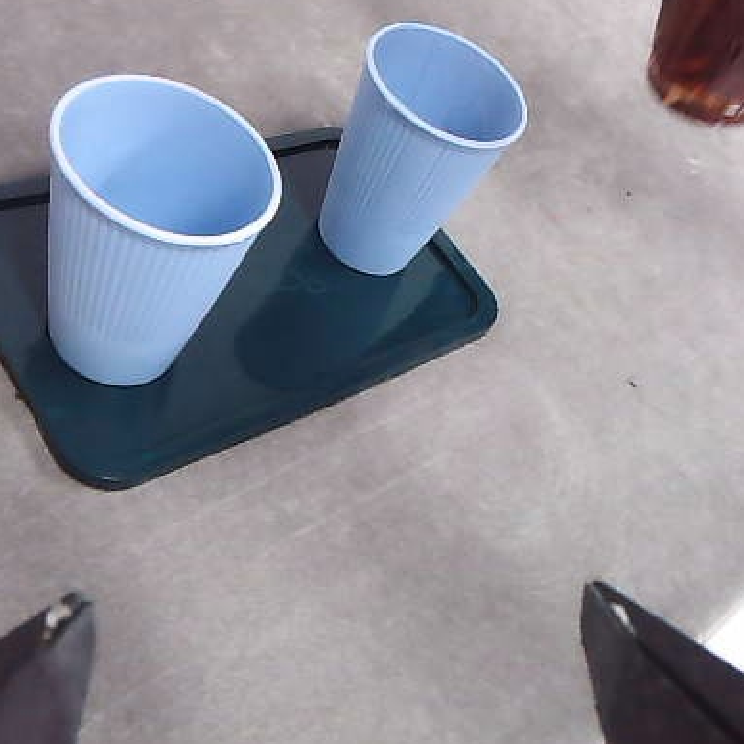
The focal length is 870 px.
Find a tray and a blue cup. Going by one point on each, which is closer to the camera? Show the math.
Tray: pixel (302, 334), depth ≈ 44.0 cm
Blue cup: pixel (434, 135), depth ≈ 39.1 cm
Compare the depths: 39.1 < 44.0
Answer: blue cup
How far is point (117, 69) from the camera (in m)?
0.500
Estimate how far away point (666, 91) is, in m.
0.264
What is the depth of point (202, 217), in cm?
37.0
